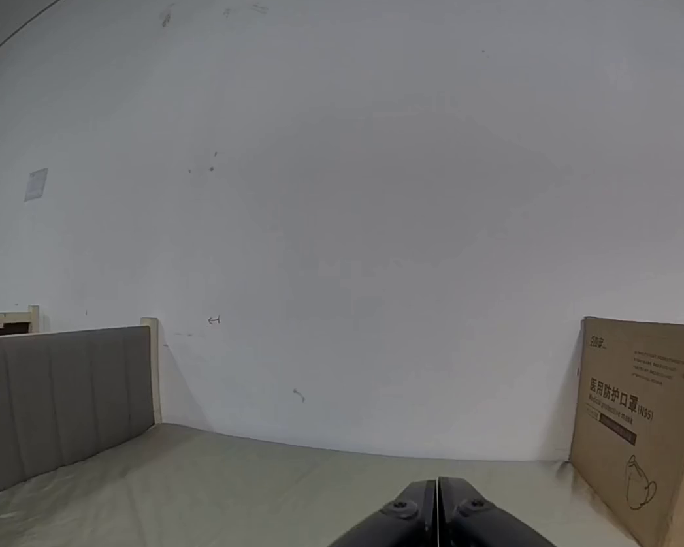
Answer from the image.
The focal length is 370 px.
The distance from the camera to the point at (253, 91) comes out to 136 cm.
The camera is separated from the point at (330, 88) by 128 cm.
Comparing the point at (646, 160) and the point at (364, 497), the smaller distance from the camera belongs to the point at (364, 497).
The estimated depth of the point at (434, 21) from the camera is 123 cm.
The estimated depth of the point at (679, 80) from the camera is 96 cm.
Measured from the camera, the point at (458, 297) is 111 cm away.
